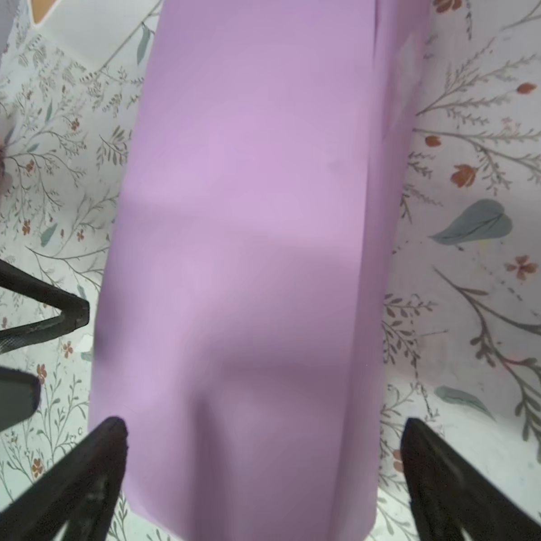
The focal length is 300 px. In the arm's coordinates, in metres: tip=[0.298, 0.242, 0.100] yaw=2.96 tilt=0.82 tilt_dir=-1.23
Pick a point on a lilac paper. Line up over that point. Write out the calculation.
Lilac paper: at (286, 85)
Spot straight below the gripper: (338, 395)
Offset right in the image ~ 0.011 m, after correcting for the viewing angle (in raw pixels, the point is left of the landing spot)
Offset up in the image ~ 0.113 m
Image right, in the arm's axes = (cos(yaw), sin(yaw)) = (cos(2.96), sin(2.96)) = (-0.984, 0.181)
Image up, in the arm's axes = (-sin(yaw), cos(yaw)) = (-0.181, -0.984)
Move = offset right * image right + offset up * image up = 0.011 * (-0.984, 0.181) + 0.113 * (-0.181, -0.984) = (-0.031, -0.109) m
Goal = tip + move = (0.298, 0.242) + (-0.031, -0.109) = (0.267, 0.133) m
Distance to move = sqrt((-0.031)**2 + (-0.109)**2) = 0.113 m
Lined up before moving (within 0.02 m)? 0.113 >= 0.02, so no
